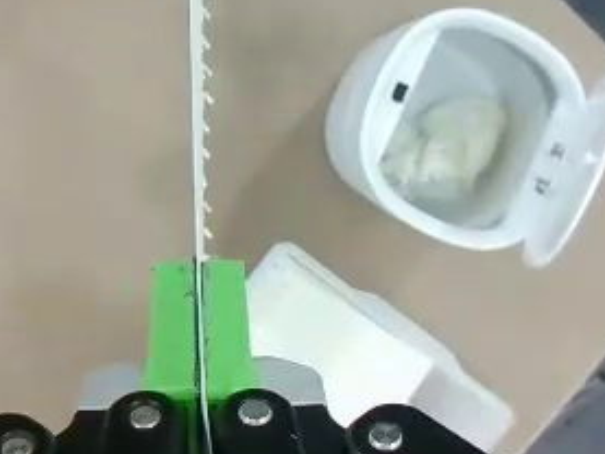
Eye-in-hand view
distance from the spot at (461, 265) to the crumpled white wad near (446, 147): 4.1 inches.
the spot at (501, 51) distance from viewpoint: 19.6 inches.
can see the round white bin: Yep.
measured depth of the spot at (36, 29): 21.0 inches.
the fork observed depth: Not in the image.
